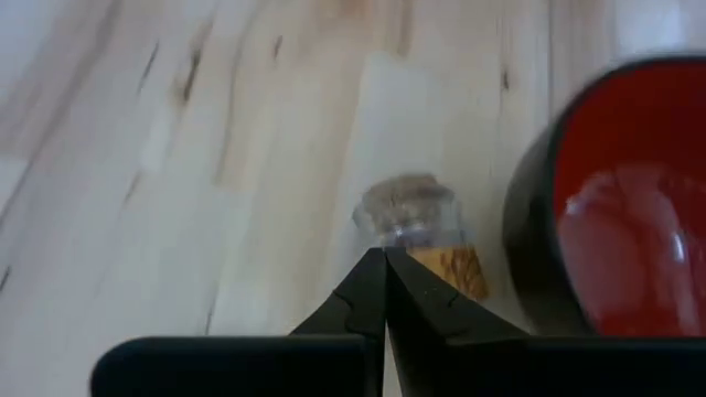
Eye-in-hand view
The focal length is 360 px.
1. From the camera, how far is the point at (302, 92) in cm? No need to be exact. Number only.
17
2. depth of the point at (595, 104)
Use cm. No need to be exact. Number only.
12
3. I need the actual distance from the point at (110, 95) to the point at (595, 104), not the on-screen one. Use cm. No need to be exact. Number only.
20
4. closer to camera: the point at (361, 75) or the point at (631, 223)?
point at (631, 223)
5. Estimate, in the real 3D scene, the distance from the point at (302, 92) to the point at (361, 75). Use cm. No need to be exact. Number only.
3
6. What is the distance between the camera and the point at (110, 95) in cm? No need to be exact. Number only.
16
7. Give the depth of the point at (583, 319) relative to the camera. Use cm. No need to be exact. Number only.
9
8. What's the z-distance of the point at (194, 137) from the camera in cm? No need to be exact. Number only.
16
